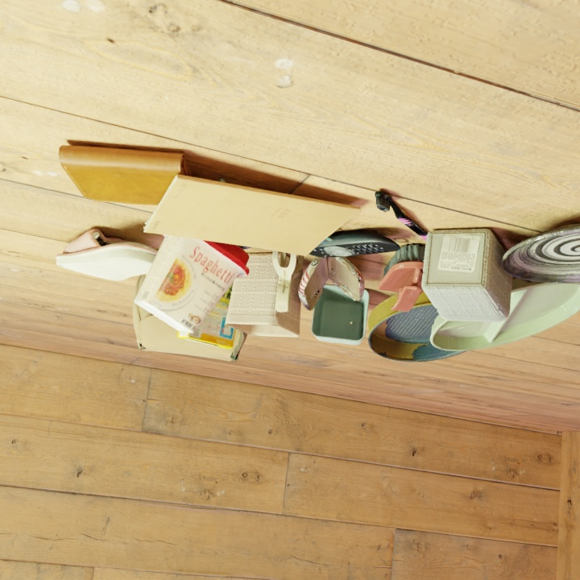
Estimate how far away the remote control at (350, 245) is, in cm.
94.7
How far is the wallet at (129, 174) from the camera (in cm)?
80.7
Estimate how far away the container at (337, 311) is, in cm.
127.0
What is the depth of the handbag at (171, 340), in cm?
122.1
